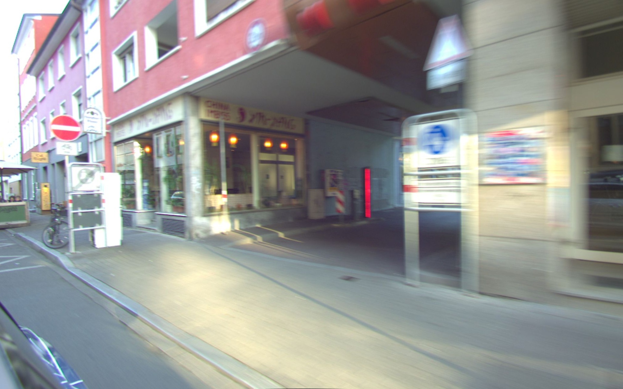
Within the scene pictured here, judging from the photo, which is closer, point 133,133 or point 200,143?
point 200,143

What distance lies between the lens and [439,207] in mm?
17277

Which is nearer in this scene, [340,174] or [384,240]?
[384,240]

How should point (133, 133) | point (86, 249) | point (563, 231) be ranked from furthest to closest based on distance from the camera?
1. point (133, 133)
2. point (86, 249)
3. point (563, 231)

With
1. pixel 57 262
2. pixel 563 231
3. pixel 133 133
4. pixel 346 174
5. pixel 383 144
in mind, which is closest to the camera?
pixel 563 231

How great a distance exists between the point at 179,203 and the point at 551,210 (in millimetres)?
9487

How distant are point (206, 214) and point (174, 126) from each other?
263 centimetres

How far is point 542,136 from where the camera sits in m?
3.40

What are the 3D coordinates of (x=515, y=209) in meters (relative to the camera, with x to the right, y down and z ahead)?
(2.32, 0.17, 3.60)

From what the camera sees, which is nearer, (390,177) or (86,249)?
(86,249)

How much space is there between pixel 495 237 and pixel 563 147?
1139mm

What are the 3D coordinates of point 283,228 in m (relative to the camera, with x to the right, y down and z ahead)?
(-0.71, 1.04, 9.85)

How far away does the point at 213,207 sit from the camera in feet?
30.1

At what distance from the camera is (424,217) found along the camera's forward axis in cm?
1335

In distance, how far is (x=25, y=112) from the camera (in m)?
27.7

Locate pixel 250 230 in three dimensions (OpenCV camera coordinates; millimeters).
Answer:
(-1653, 1070, 9470)

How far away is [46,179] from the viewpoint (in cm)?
2301

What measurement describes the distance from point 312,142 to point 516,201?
30.1 ft

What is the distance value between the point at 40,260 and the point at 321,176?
8.69 metres

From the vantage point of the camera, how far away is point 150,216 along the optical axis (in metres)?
11.5

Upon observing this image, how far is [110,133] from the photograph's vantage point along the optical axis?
12961 mm

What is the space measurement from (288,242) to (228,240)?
1.57 metres

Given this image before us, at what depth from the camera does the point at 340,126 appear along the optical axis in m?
13.5
